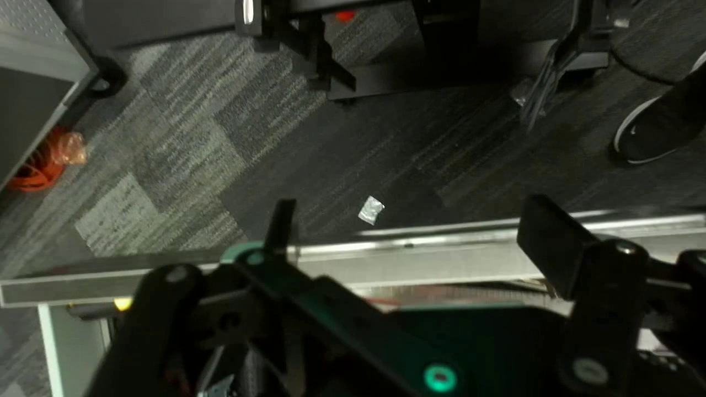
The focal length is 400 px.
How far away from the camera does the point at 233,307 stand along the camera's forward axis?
9.8 centimetres

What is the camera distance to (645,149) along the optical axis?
36.09 inches

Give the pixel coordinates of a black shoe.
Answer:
(662,118)

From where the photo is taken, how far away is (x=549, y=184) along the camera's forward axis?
1.001 metres

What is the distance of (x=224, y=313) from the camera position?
0.098m
